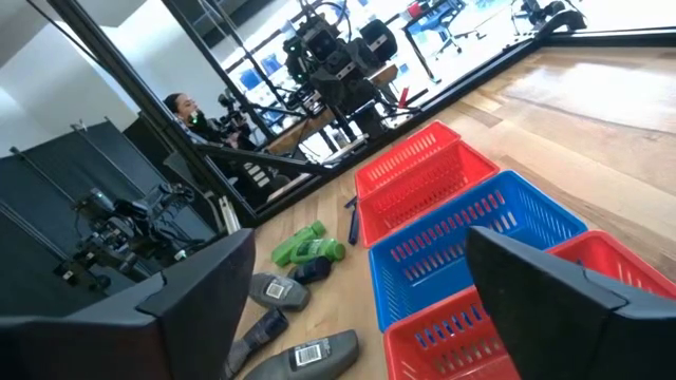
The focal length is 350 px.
The arm brings its fingertips to the blue basket at x=420, y=274 by translating the gripper 7.3 centimeters right, 14.7 centimeters down and 19.8 centimeters forward.
The approach depth from the fingertips to the red basket at x=424, y=173 is about 31.9 centimeters.
Measured against the claw, the red basket at x=424, y=173 lies right.
